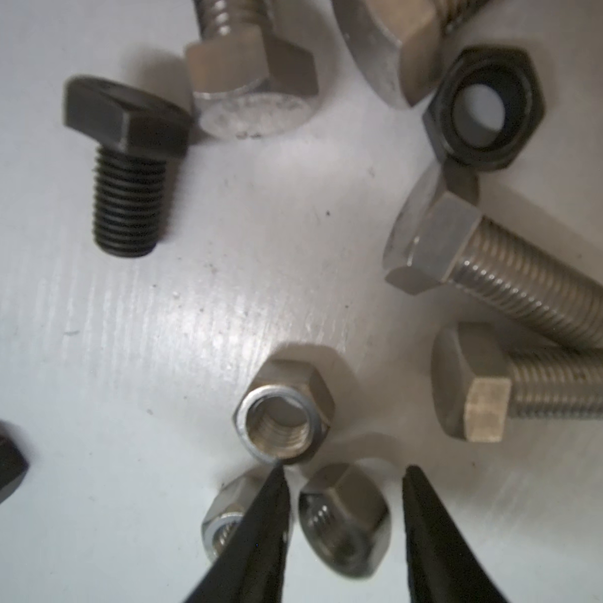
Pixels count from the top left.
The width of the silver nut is 1 inch.
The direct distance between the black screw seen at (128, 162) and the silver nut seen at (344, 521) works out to 4 inches.
